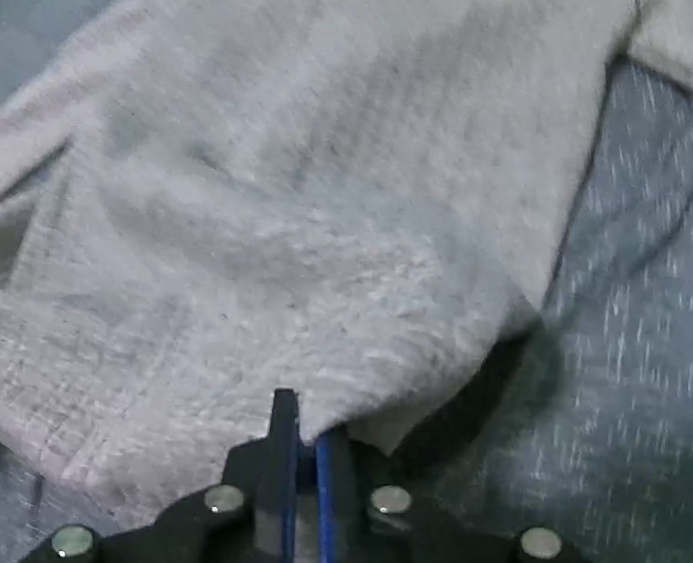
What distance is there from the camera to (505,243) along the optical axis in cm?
20.5

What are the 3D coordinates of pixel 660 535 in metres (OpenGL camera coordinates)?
(0.126, -0.098, -0.141)

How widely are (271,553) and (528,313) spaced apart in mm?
154

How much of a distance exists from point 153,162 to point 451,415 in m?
0.203

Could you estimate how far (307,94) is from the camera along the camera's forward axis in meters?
0.253

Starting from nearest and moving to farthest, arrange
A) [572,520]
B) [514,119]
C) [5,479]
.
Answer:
[572,520] → [514,119] → [5,479]

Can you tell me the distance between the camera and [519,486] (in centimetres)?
17.1

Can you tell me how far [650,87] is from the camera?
0.213 m

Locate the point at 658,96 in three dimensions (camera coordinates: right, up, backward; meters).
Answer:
(0.172, 0.099, -0.210)

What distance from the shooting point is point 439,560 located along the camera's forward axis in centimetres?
6.2

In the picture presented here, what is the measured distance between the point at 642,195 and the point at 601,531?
152 mm

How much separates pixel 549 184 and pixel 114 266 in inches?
8.76

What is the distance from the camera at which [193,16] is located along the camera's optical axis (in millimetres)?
311

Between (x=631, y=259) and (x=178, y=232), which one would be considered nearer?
(x=631, y=259)

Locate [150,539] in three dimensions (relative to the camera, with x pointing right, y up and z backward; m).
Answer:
(-0.030, -0.040, -0.063)

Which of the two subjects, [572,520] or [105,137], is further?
[105,137]

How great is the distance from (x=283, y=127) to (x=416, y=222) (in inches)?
3.57

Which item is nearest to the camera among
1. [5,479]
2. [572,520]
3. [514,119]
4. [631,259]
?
[572,520]

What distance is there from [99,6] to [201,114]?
0.354m

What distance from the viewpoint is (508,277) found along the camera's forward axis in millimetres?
196

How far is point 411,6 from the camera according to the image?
25.6cm

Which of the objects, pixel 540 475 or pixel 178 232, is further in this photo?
pixel 178 232

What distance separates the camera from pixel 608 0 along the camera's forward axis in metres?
0.212
